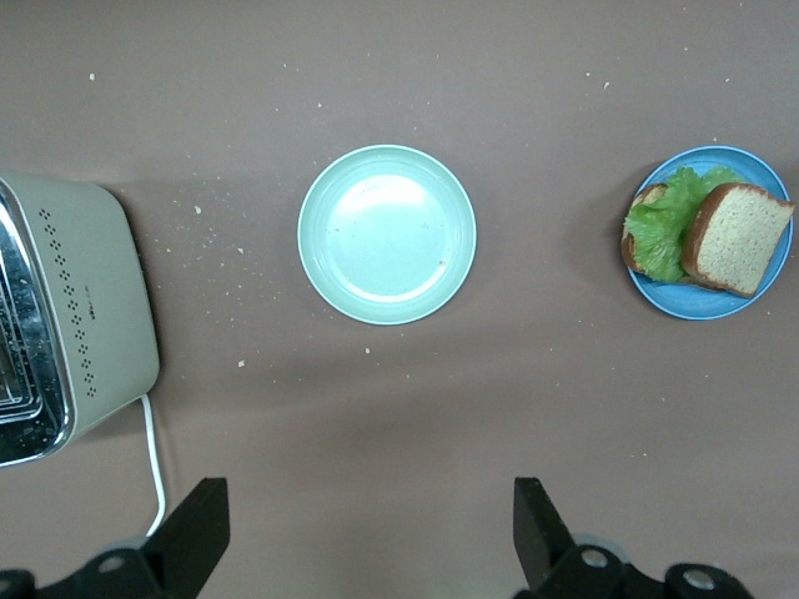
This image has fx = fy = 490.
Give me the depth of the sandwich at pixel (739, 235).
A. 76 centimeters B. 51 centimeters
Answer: B.
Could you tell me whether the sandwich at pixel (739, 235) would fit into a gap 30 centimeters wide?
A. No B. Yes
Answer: B.
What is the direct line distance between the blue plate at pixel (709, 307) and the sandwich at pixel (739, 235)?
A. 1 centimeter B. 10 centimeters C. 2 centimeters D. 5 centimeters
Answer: B.
